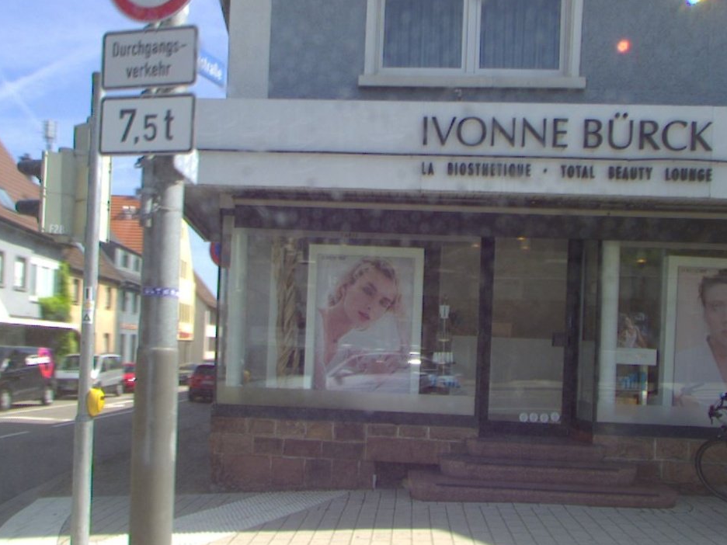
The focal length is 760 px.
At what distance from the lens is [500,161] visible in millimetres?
7206

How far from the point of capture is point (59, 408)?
923 inches

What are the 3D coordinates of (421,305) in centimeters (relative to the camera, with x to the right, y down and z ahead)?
(67, 37, 892)

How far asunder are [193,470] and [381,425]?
10.3 ft

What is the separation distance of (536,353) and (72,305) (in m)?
30.8

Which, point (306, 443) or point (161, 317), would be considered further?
point (161, 317)

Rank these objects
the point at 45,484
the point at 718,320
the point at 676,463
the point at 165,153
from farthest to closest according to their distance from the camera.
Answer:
the point at 45,484, the point at 718,320, the point at 676,463, the point at 165,153

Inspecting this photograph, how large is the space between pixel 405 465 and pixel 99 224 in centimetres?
417

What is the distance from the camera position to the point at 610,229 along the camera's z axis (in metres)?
7.98

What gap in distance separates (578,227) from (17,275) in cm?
2800

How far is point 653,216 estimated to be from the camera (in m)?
7.93

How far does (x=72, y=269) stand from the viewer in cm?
3673

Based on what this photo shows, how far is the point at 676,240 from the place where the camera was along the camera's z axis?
25.8ft

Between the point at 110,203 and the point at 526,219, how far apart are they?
13.6 ft

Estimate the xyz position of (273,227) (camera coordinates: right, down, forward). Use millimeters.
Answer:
(-987, -460, 8324)

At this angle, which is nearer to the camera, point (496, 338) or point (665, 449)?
point (665, 449)

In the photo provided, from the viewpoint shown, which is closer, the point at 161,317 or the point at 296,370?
the point at 296,370

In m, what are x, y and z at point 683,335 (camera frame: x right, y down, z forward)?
(3.56, 0.69, 8.54)

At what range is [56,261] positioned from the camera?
3497 cm

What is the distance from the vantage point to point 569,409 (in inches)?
339

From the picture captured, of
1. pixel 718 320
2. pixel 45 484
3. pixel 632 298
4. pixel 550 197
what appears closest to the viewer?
pixel 550 197

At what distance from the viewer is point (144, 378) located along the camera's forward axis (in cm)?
3351

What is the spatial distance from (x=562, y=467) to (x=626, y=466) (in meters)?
0.74
